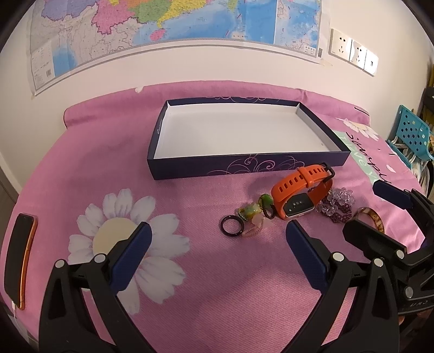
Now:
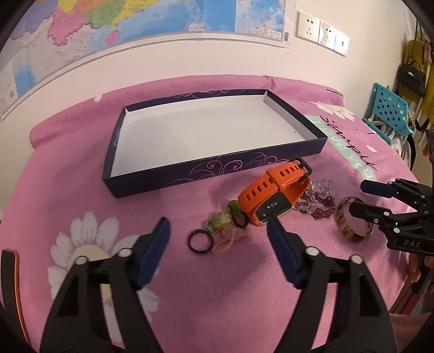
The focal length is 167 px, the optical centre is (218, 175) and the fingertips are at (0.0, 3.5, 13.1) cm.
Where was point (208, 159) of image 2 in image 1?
[247, 156]
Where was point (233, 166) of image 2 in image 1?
[267, 166]
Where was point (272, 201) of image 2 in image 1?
[297, 199]
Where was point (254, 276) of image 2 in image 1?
[276, 264]
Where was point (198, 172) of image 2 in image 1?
[236, 167]
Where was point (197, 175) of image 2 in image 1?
[234, 169]
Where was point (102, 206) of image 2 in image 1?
[140, 185]
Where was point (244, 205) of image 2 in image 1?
[276, 195]
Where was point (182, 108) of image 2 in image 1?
[221, 110]
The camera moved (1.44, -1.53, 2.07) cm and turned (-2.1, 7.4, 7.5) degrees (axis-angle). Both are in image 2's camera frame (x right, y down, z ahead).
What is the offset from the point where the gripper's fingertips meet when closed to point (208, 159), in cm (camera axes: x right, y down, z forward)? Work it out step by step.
Match in image 1: (247, 156)
Lens distortion: small
With the camera's turn undone = (247, 156) rotated by (2.1, -7.4, -7.5) degrees = (222, 148)
Disparity in x = 222 - 208 = 14 px
Pixels from centre = 222 - 218 = 4 px
Depth = (focal length * move right - pixels from centre * move ahead) / disparity = (167 * 1.44 - 4 * 2.07) / 14 = (240.48 - 8.28) / 14 = 232.2 / 14 = 16.6 cm
Right of the camera = (x - centre x) * depth / focal length = (208 - 218) * 16.6 / 167 = -1.0 cm
Down from the camera = (y - centre y) * depth / focal length = (159 - 175) * 16.6 / 167 = -1.6 cm
From the fingertips = (right, down, depth) - fingertips = (-1.0, -1.6, 16.6) - (0.0, 3.5, 13.1) = (-1.0, -5.1, 3.5) cm
If I closed now, would that point be between the fingertips? no
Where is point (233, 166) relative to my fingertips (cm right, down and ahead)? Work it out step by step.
Match in image 1: (267, 166)
Lens distortion: small
With the camera's turn undone = (267, 166) rotated by (2.1, -7.4, -7.5) degrees = (243, 155)
Disparity in y = 155 - 166 = -11 px
Pixels from centre = 155 - 175 = -20 px
Depth = (focal length * move down - pixels from centre * move ahead) / disparity = (167 * (-1.53) - (-20) * 2.07) / (-11) = (-255.51 - (-41.4)) / (-11) = -214.11 / (-11) = 19.5 cm
Right of the camera = (x - centre x) * depth / focal length = (233 - 218) * 19.5 / 167 = 1.8 cm
Down from the camera = (y - centre y) * depth / focal length = (166 - 175) * 19.5 / 167 = -1.1 cm
From the fingertips = (right, down, depth) - fingertips = (1.8, -1.1, 19.5) - (0.0, 3.5, 13.1) = (1.8, -4.6, 6.4) cm
If I closed now, would that point be between the fingertips? no
